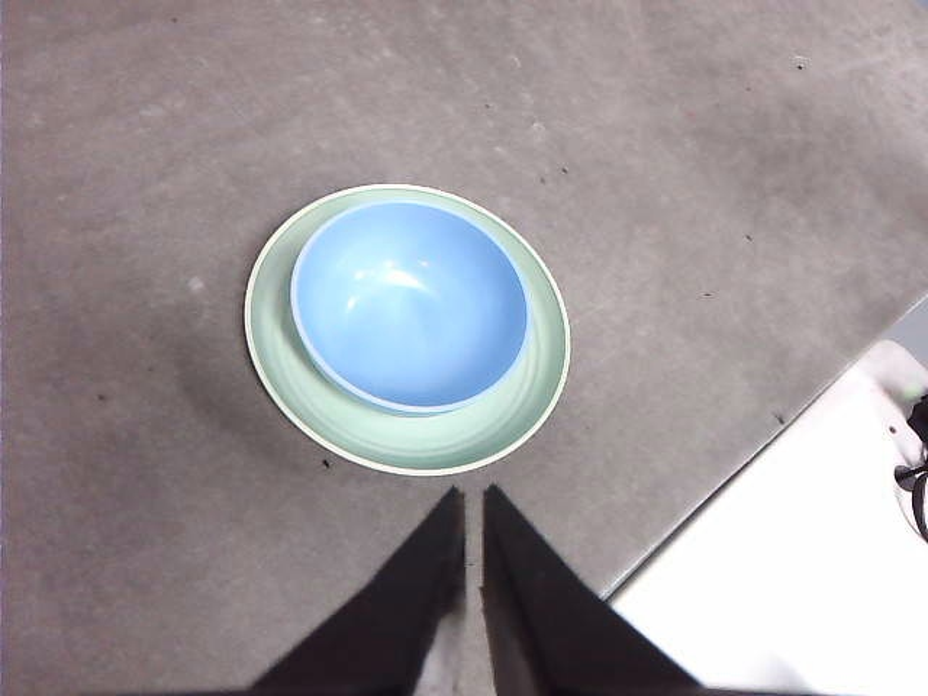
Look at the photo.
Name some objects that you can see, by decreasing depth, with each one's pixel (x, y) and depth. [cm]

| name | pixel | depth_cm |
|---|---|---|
| blue bowl | [405, 306] | 43.0 |
| light green plate | [476, 435] | 39.1 |

